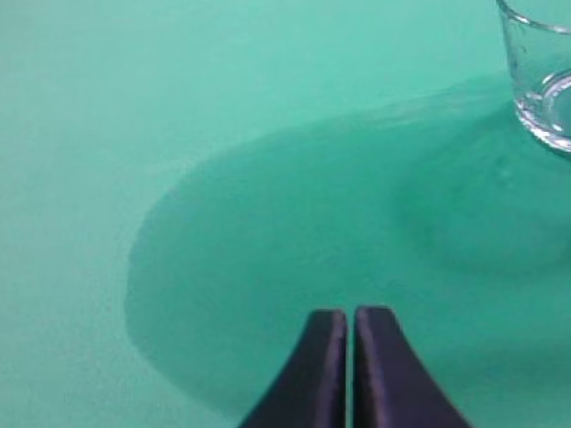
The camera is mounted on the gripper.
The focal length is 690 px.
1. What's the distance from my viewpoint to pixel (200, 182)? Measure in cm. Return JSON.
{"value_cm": 38.2}
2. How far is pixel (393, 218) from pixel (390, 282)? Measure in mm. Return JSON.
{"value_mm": 39}
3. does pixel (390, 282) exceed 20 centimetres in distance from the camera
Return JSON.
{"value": true}
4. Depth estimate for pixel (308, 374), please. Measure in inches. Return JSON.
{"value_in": 3.7}
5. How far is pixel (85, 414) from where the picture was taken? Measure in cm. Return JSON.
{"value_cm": 29.1}
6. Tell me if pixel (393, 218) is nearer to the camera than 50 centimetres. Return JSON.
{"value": true}
